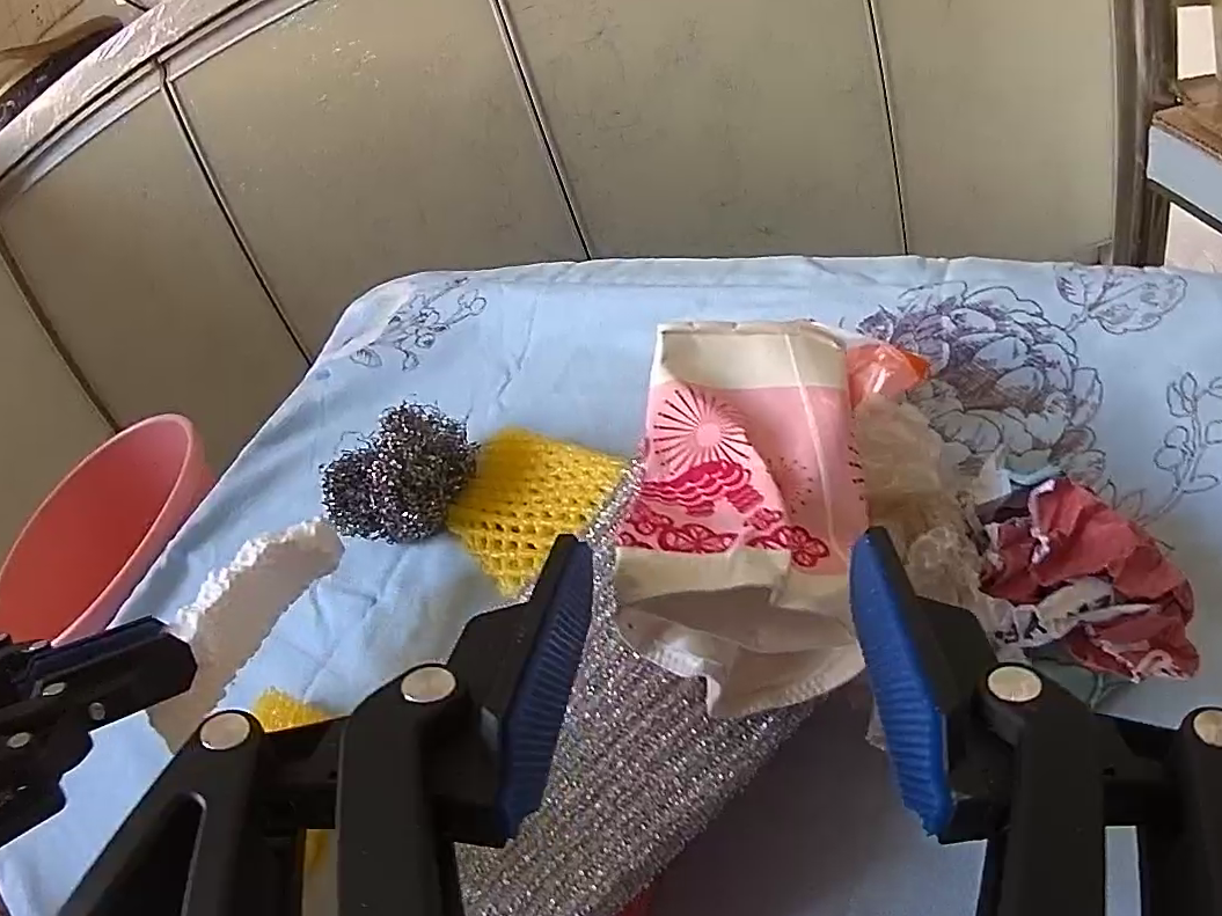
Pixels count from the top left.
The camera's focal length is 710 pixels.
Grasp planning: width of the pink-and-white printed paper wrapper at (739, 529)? 5.2 centimetres or so.
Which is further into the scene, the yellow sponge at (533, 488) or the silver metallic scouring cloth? Farther: the yellow sponge
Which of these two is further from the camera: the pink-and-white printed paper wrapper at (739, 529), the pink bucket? That's the pink bucket.
